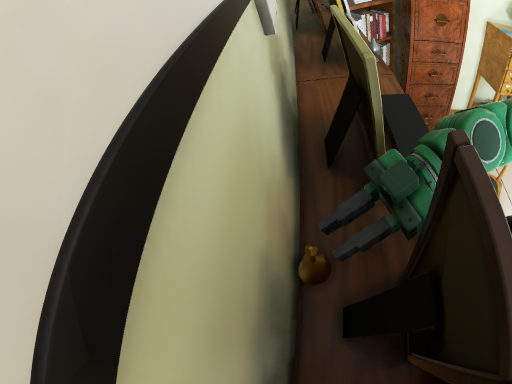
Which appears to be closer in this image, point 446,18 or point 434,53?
point 446,18

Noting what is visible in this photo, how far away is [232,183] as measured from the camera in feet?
0.449

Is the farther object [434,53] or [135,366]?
[434,53]

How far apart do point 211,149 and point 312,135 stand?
1.473 ft

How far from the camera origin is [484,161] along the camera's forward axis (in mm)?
185

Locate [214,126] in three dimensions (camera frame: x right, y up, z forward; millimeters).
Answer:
(-21, 33, 118)

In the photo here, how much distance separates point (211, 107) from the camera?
116mm

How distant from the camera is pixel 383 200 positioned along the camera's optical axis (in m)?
0.273

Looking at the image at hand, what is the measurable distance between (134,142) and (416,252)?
27.1cm

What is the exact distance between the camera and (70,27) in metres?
0.027

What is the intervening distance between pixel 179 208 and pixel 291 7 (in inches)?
64.12

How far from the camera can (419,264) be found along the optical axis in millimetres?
227

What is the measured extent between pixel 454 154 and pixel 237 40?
0.546 feet

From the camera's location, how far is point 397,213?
23.3cm

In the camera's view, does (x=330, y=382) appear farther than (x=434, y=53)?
No

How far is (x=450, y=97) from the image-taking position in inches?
53.24

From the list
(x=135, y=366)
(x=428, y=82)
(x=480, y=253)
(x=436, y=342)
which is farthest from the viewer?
(x=428, y=82)

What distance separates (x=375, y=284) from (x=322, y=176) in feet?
0.729

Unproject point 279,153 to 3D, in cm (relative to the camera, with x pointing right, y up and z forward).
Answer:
(2.8, 4.6, 29.4)

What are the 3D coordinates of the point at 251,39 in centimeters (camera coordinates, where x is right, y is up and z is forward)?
(-0.4, 14.8, 20.8)

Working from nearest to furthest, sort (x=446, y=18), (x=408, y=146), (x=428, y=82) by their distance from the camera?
(x=408, y=146) → (x=446, y=18) → (x=428, y=82)

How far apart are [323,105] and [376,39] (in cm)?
121.7

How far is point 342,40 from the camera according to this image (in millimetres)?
373
